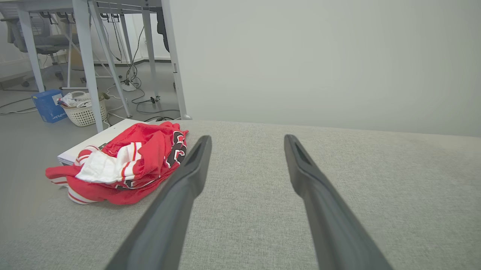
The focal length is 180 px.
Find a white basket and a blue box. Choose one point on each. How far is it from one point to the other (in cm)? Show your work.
White basket: at (85, 112), depth ≈ 114.2 cm
Blue box: at (47, 108), depth ≈ 117.8 cm
Difference in the image plane ≈ 31.1 cm
Depth difference = 117.8 − 114.2 = 3.6 cm
Distance = √(difference in the image plane² + depth difference²) = √(31.1² + 3.6²) = 31.3 cm
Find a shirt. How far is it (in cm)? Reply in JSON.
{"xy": [124, 168], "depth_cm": 22.5}
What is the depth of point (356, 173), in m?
0.302
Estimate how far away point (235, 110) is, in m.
0.722
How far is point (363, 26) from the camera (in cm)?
50.7
